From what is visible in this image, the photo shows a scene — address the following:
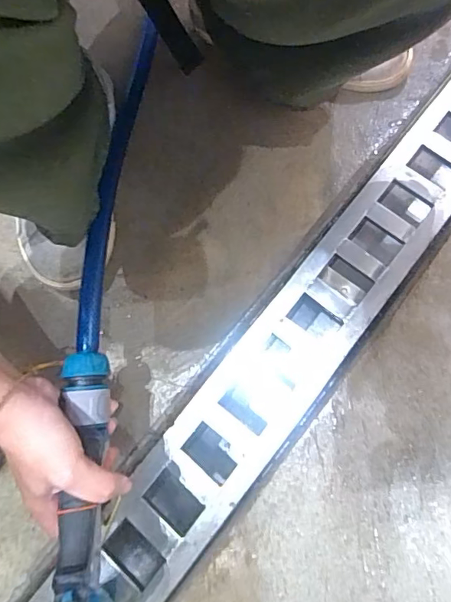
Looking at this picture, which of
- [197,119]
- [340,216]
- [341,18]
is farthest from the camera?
[197,119]

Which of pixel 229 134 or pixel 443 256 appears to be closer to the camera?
pixel 443 256

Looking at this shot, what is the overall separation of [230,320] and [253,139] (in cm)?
19.8

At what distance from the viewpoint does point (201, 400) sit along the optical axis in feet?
1.499

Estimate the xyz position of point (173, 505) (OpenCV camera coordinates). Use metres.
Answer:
(-0.037, 0.172, 0.447)

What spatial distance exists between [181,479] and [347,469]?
146mm

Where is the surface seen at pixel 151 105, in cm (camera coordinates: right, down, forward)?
(-7.4, -21.7, 51.5)

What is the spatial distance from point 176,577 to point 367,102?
481mm

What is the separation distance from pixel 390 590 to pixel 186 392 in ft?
0.763

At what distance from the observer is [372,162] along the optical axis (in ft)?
1.514

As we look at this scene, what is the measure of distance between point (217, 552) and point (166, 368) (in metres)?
0.157

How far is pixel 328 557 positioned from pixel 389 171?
35.7cm

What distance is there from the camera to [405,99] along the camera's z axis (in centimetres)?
46.2

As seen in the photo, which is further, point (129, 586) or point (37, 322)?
point (37, 322)

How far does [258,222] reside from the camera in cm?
47.4

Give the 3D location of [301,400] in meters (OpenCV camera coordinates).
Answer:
(0.076, 0.088, 0.442)

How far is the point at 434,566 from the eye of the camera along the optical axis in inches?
14.78

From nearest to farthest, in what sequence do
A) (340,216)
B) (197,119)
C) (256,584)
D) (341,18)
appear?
(341,18) → (256,584) → (340,216) → (197,119)

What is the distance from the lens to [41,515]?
0.375 meters

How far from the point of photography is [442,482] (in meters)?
0.385

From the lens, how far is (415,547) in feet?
1.254

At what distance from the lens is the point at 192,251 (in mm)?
482

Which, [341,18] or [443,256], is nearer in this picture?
[341,18]
